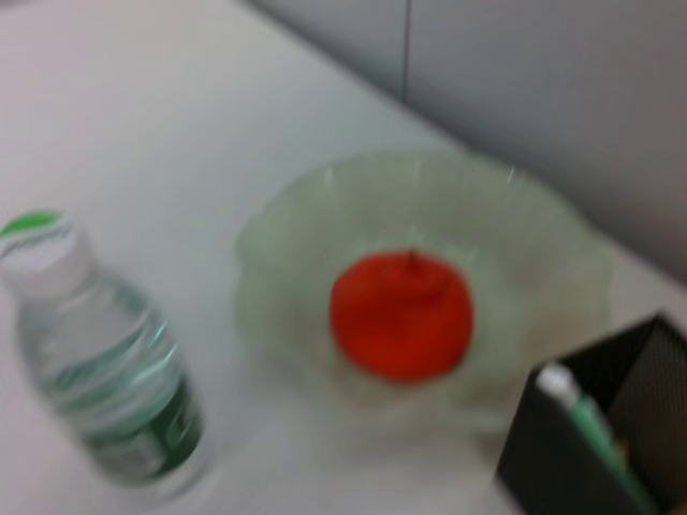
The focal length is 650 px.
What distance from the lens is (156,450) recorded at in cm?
29.8

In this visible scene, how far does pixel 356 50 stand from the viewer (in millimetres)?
628

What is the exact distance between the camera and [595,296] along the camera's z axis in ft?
1.237

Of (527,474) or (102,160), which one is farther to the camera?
(102,160)

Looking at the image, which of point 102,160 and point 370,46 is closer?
point 102,160

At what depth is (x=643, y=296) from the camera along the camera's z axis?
1.376 feet

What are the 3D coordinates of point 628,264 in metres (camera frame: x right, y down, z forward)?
(0.186, 0.004, 0.438)

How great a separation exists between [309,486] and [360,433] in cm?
3.9

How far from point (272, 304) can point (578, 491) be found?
0.646ft

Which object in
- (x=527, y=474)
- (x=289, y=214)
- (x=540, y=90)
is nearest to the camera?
(x=527, y=474)

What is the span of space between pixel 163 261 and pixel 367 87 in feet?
0.814

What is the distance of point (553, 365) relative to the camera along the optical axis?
270mm

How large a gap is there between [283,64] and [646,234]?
1.130 feet

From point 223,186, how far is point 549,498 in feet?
1.033

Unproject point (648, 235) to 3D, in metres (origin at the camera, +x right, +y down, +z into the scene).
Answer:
(0.218, -0.017, 0.480)

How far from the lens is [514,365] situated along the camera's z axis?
38.1 centimetres

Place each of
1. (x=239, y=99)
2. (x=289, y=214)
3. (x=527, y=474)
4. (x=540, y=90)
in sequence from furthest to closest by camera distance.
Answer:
(x=239, y=99) → (x=540, y=90) → (x=289, y=214) → (x=527, y=474)

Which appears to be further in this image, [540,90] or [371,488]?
[540,90]

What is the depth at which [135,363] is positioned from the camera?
26.0 cm

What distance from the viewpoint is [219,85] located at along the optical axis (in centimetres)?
58.1

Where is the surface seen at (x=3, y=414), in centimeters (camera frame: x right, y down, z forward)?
(-19.5, 8.7, 36.8)

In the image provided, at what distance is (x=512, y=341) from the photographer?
1.285ft

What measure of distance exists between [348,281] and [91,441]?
15.5 centimetres
